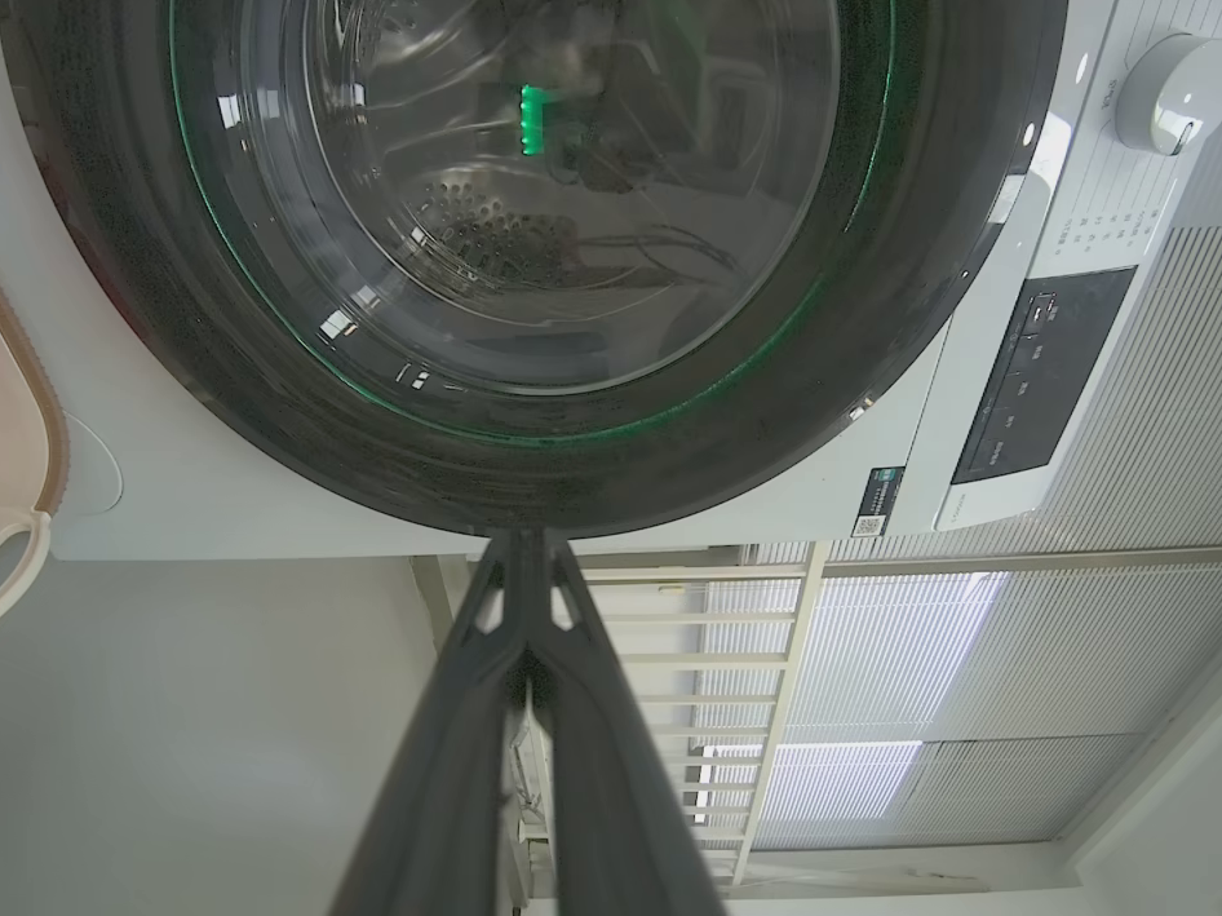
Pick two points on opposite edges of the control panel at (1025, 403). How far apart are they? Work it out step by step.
Actual size ≈ 15.4 cm
Edge pixels: (993, 478), (1081, 274)
Apparent size = √((1081 - 993)² + (478 - 274)²) = 222 px
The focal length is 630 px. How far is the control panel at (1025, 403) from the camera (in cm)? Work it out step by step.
Distance from the camera = focal length · actual size / apparent size = 630 · 15.4 / 222 = 43.7 cm
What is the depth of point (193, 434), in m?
0.443
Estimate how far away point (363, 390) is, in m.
0.382
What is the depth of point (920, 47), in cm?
27.2
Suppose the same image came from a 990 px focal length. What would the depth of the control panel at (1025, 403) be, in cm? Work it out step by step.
Distance from the camera = focal length · actual size / apparent size = 990 · 15.4 / 222 = 68.7 cm
